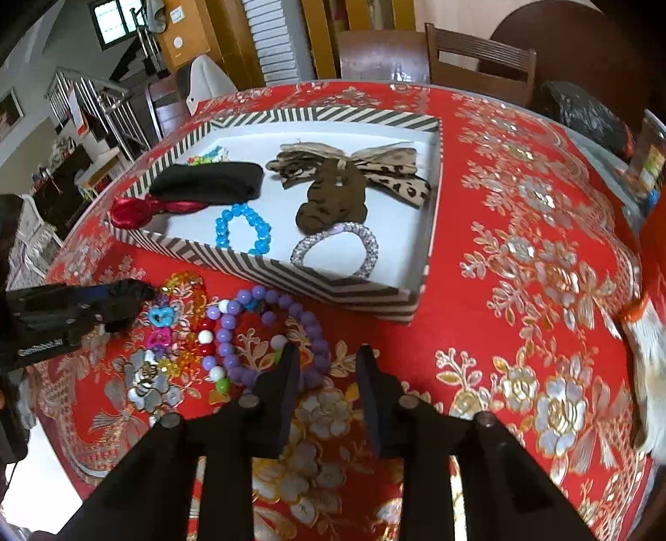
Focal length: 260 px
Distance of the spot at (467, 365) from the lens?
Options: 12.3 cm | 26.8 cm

12.3 cm

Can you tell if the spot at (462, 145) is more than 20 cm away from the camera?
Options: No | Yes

Yes

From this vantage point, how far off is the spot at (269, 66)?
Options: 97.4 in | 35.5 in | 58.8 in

35.5 in

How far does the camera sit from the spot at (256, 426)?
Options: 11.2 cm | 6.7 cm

6.7 cm

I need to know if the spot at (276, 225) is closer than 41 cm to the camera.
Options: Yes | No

Yes

